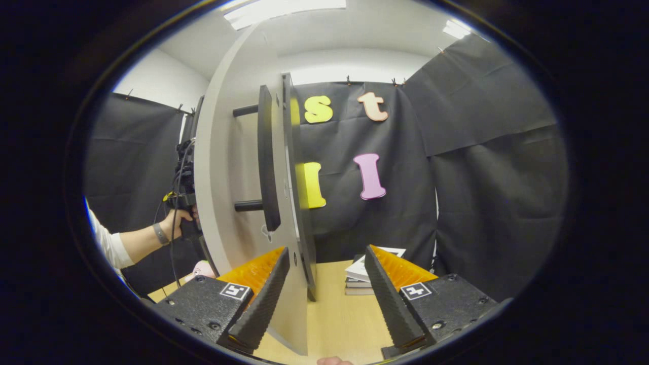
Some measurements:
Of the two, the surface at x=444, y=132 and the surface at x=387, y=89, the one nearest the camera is the surface at x=444, y=132.
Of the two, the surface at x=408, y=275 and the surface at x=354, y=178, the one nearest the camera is the surface at x=408, y=275.
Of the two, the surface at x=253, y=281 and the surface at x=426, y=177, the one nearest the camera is the surface at x=253, y=281.
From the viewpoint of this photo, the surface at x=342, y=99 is 38.2 inches away.
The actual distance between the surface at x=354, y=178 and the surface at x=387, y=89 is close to 31.8 inches.
